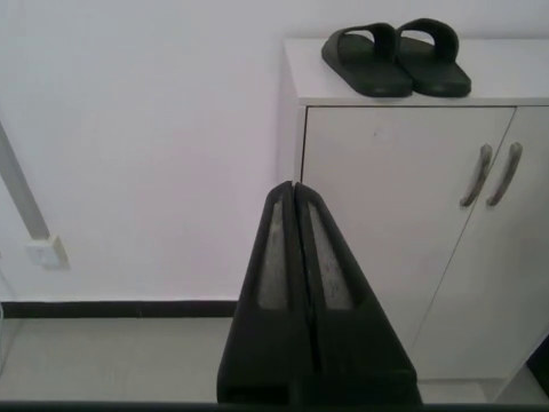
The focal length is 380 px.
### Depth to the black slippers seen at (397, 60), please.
It's roughly 43.5cm from the lens.

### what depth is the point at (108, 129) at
Roughly 64.4cm.

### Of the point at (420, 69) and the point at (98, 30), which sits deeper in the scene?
The point at (98, 30) is farther.

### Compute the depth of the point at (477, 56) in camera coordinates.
Maybe 50.5cm.

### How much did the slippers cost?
The photo can't show what the slippers cost.

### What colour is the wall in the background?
White

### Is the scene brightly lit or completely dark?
Brightly lit

